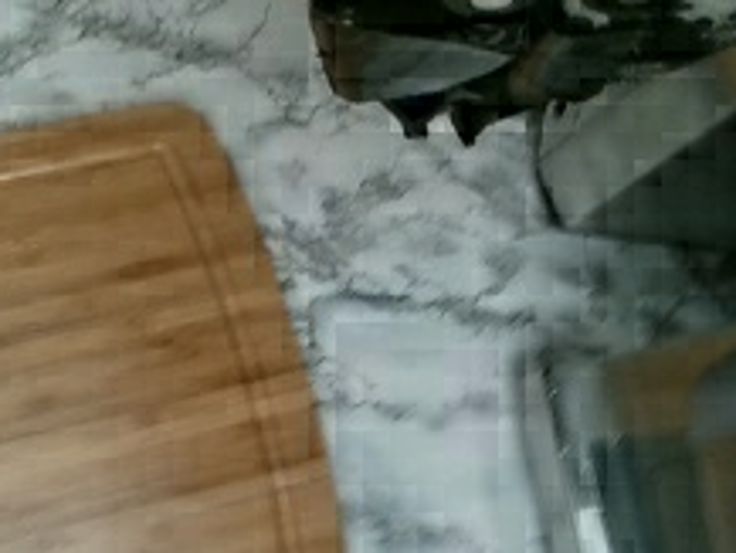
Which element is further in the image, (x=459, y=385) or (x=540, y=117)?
(x=540, y=117)

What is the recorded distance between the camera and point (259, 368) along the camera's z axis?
418 millimetres

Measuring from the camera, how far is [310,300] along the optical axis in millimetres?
448

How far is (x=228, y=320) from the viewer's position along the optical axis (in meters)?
0.419

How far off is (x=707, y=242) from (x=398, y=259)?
130 mm

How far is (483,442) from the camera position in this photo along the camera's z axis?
45.1cm

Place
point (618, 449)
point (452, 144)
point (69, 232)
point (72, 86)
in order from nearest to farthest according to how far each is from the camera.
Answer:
point (618, 449) < point (69, 232) < point (72, 86) < point (452, 144)

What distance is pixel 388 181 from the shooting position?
466 millimetres

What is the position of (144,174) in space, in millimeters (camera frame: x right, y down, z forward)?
(-91, -42, 423)

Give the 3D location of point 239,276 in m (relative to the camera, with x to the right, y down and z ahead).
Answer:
(-0.052, 0.000, 0.423)

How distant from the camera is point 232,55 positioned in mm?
462

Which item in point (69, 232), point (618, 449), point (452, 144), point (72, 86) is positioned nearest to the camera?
point (618, 449)

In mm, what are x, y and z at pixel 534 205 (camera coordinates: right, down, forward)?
(73, -32, 479)

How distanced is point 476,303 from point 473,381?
0.113 feet

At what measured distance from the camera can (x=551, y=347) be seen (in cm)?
46.7

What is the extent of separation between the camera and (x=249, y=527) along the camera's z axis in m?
0.404

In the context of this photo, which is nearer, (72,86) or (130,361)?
(130,361)

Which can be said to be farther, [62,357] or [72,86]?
[72,86]

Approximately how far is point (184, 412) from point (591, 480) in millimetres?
156

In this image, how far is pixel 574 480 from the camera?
0.396 metres

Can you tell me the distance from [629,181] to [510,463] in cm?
13.0

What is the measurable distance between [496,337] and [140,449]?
16.2 centimetres

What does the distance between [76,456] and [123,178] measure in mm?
114
